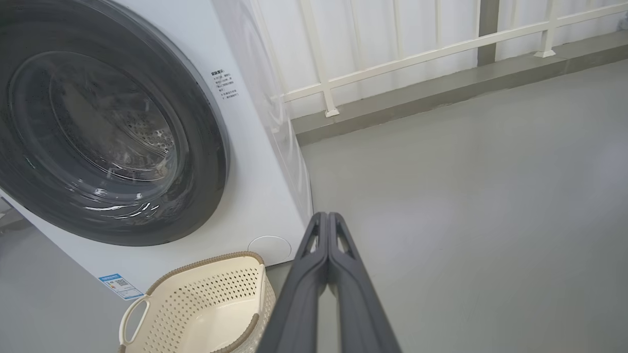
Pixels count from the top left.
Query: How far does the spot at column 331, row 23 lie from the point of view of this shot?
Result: That's 131.8 cm.
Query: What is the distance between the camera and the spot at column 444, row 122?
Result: It's about 117.9 cm away.
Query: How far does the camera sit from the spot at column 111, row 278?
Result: Maybe 65.6 cm.
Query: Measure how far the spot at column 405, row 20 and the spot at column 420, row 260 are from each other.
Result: It comes to 125.0 cm.
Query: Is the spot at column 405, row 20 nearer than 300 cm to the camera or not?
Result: Yes.
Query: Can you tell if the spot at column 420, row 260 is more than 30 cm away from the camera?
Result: Yes.
